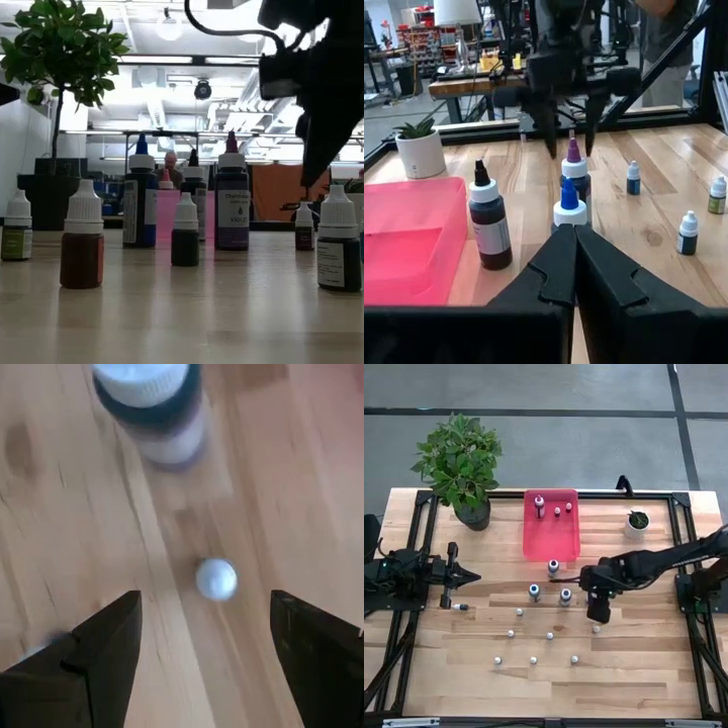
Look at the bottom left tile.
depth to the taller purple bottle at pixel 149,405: 9 cm
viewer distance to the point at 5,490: 19 cm
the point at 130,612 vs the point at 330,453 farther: the point at 330,453
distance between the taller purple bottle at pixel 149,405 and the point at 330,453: 12 cm
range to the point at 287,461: 18 cm
